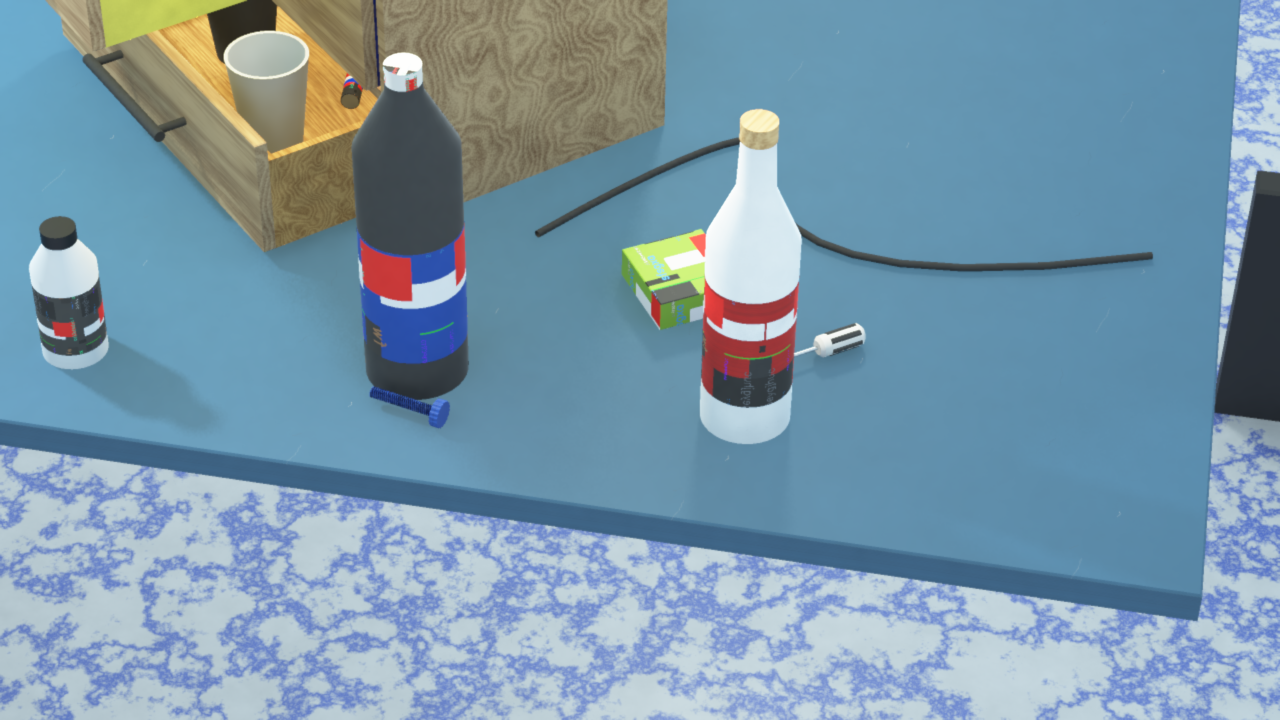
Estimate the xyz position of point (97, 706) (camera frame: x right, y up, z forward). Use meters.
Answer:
(-0.627, -0.401, 3.280)

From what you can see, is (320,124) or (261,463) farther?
(320,124)

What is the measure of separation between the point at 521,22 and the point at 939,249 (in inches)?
16.81

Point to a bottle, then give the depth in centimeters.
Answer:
(750, 297), 225.1 centimeters

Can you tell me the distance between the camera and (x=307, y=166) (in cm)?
249.2

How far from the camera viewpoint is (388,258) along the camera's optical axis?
2.29 metres

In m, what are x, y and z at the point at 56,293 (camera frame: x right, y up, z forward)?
(-0.485, 0.055, 2.359)

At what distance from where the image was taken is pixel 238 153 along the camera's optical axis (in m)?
2.48

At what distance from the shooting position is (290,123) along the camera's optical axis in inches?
102.11

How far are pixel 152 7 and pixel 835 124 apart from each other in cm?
70.9

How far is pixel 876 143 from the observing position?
2.68 metres

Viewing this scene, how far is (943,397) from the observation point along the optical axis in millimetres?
2401

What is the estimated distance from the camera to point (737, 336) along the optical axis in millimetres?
2279

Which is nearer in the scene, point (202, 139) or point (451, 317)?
point (451, 317)

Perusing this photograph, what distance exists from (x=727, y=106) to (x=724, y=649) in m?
0.87

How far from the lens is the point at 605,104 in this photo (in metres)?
2.63

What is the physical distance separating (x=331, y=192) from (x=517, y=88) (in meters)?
0.19

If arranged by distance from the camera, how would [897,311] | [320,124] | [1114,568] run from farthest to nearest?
1. [320,124]
2. [897,311]
3. [1114,568]
